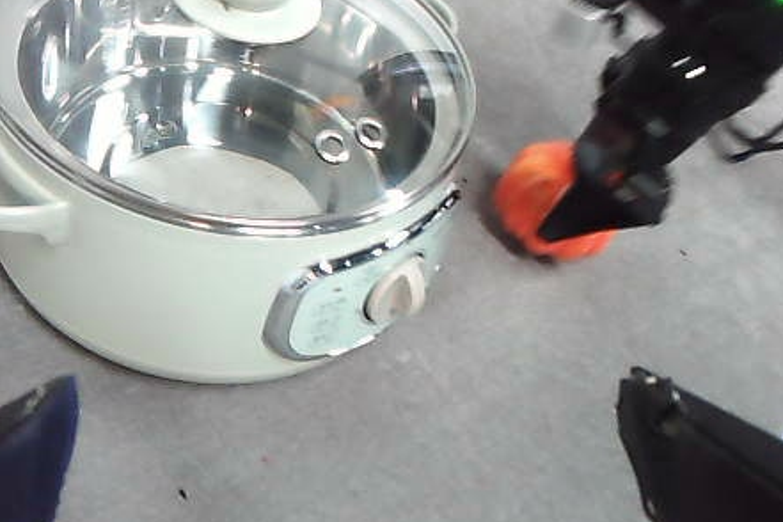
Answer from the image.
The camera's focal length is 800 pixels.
Question: Is the orange pumpkin within a radius of 18 cm around the gripper fingertips?
A. Yes
B. No
Answer: B

Question: Along the approach direction, how far is the lid past the fingertips?
A. 39 cm
B. 57 cm
Answer: A

Question: What's the horizontal offset of the lid from the tool tip in this view?
A. 10 cm left
B. 10 cm right
Answer: A

